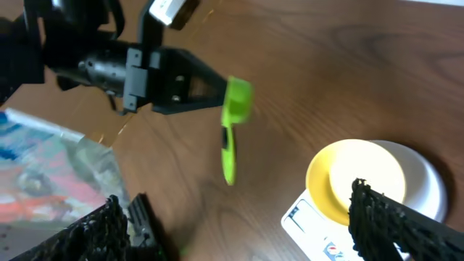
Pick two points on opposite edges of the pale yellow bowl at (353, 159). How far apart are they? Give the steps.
Real span ≈ 11.7 cm
Opposite edges: (311, 196), (396, 161)
Span in pixels = √((396 − 311)² + (196 − 161)²) = 92 px
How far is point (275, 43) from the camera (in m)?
0.618
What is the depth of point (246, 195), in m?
0.490
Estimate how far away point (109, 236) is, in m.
0.086
